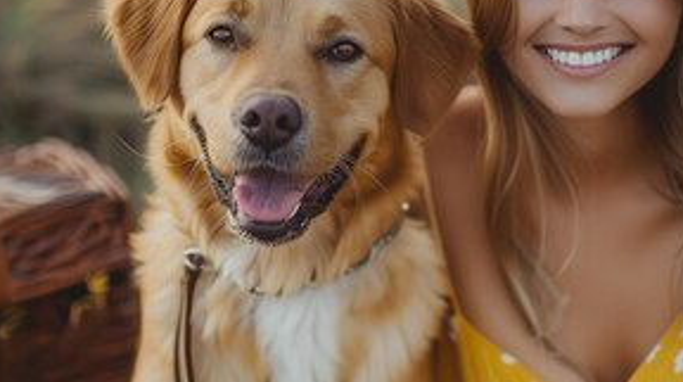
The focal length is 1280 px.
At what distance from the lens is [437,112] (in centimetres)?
215

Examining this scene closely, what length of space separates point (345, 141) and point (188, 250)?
1.26 feet

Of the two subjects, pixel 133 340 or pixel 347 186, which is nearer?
pixel 347 186

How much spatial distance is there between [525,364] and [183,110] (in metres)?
0.74

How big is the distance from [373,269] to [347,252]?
0.21 ft

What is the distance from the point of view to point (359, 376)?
2173 mm

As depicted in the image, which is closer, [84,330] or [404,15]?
[404,15]

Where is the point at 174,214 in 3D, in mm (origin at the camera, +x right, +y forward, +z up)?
(-290, 2287, -42)

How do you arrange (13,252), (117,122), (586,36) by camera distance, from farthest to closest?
(117,122) → (13,252) → (586,36)

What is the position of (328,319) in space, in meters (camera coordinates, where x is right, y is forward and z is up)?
(-0.02, 2.18, -0.22)

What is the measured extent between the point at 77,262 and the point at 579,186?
1.08 metres

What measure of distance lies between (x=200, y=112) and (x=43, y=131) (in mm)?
2557

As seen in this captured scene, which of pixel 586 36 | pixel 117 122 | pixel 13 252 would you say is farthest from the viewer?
pixel 117 122

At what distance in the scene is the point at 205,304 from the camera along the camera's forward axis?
7.28 feet

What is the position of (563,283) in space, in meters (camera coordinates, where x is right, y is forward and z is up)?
(0.41, 2.34, -0.17)

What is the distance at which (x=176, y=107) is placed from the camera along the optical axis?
218cm

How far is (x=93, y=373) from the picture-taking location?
299 centimetres

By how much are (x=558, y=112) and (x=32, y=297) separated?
3.92 ft

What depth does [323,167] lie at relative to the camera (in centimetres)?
202

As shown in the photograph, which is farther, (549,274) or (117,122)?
(117,122)

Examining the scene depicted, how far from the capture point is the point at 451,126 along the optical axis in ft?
8.12

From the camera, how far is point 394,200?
7.26 ft

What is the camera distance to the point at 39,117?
453cm
